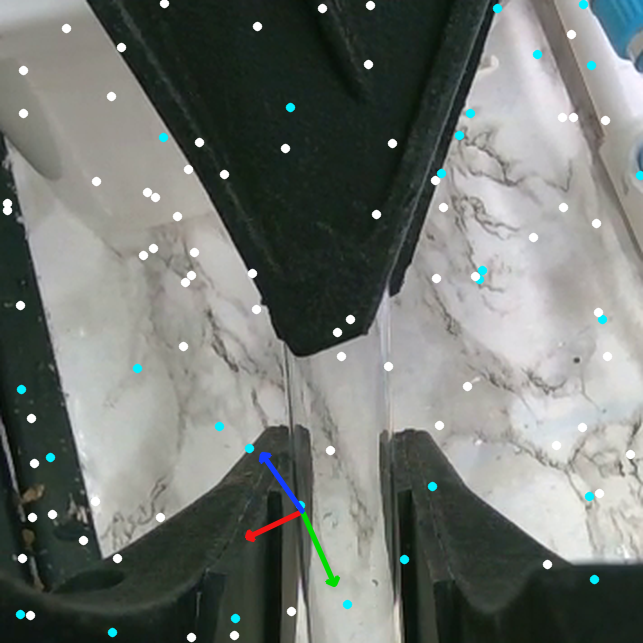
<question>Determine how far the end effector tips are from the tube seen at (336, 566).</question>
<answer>0.033 metres</answer>
